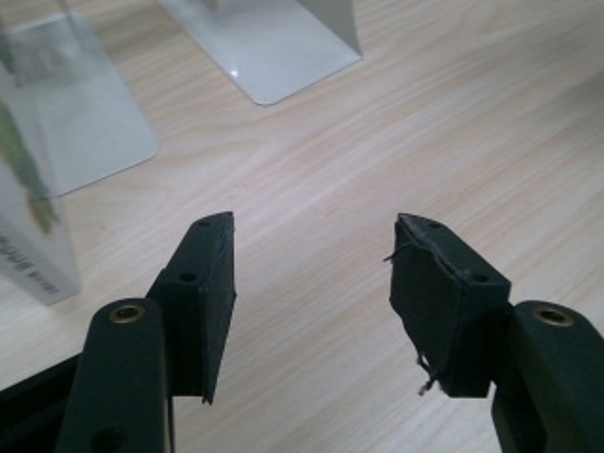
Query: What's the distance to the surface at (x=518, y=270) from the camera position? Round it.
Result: 22 centimetres.
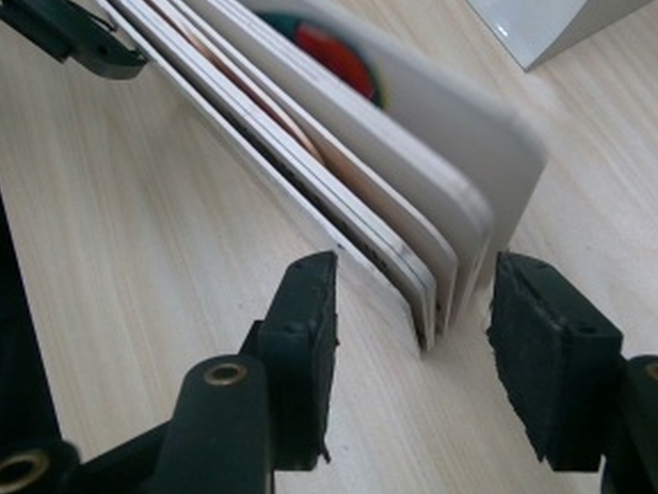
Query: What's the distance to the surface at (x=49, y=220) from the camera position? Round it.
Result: 26 centimetres.
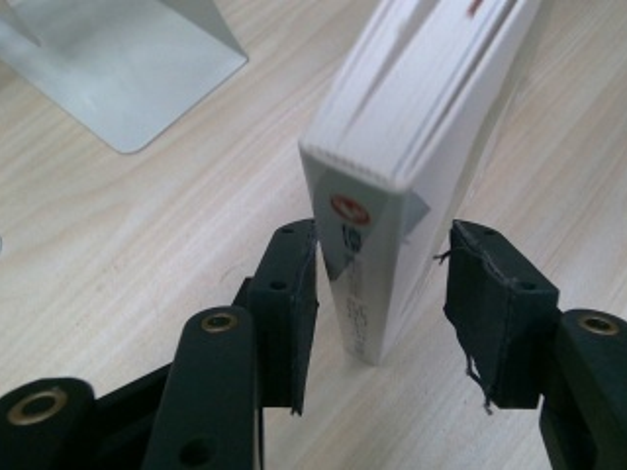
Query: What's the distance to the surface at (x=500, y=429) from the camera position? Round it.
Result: 16 centimetres.
